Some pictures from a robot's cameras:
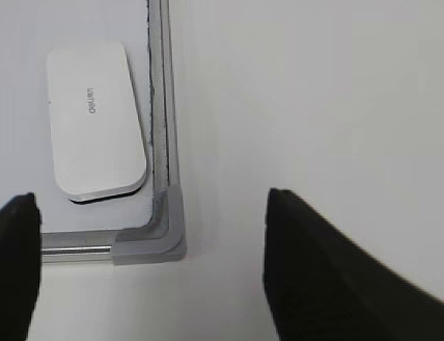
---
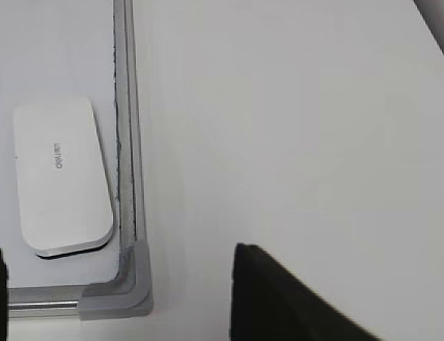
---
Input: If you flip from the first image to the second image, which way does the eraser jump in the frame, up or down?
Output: Down
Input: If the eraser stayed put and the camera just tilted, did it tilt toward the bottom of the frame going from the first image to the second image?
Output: No
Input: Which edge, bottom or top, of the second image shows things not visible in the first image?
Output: Top
